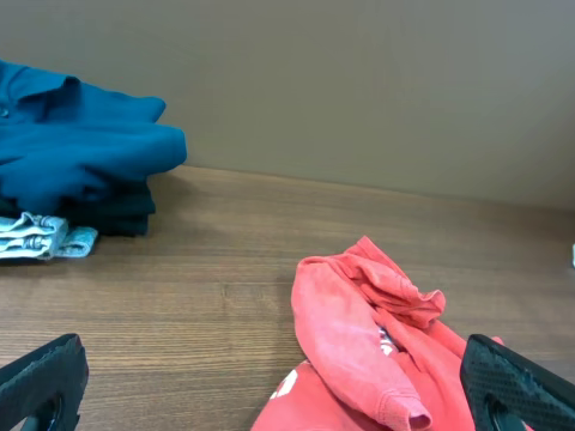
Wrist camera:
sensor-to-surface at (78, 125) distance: 15.1 inches
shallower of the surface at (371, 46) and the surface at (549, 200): the surface at (371, 46)
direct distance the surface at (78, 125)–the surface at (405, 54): 18.2 inches
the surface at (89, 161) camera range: 12.8 inches
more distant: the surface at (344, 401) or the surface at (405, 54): the surface at (405, 54)
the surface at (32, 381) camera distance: 2.9 inches
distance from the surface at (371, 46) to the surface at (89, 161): 16.9 inches
